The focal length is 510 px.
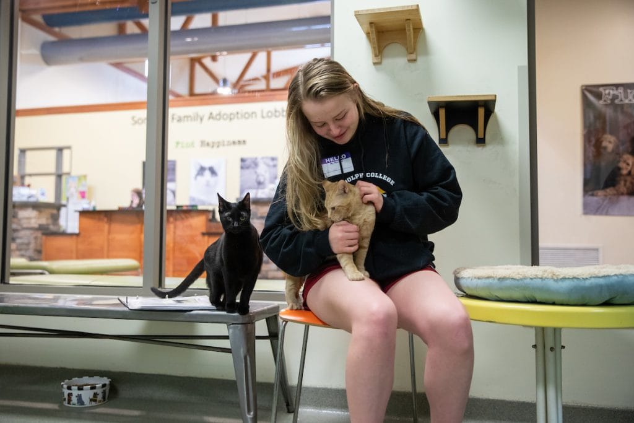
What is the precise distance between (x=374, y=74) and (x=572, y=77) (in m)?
2.85

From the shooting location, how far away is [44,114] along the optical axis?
5.66m

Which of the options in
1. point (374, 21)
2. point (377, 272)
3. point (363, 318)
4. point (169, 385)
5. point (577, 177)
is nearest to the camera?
point (363, 318)

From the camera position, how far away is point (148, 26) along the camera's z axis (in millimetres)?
2375

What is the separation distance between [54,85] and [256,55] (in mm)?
2327

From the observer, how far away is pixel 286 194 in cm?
142

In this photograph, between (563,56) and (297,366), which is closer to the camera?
(297,366)

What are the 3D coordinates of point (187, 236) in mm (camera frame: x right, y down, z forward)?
(-1114, 218, 4340)

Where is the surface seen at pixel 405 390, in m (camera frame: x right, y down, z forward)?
(0.34, 0.70, 1.97)

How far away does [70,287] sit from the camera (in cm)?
246

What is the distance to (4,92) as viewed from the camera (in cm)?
259

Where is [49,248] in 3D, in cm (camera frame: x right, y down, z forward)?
(-233, 32, 441)

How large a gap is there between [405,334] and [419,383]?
19cm

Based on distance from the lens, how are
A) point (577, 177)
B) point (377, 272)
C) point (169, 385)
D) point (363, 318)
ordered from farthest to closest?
point (577, 177), point (169, 385), point (377, 272), point (363, 318)

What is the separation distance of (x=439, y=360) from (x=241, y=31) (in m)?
3.78

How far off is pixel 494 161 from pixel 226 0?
2.81m

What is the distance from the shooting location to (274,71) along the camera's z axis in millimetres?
4930

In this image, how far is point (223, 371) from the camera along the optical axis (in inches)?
86.0

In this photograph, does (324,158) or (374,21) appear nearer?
(324,158)

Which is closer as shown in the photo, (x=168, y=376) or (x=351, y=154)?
(x=351, y=154)

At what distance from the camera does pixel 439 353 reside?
1084 mm

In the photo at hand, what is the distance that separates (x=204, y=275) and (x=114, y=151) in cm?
403

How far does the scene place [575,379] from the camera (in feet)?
6.14
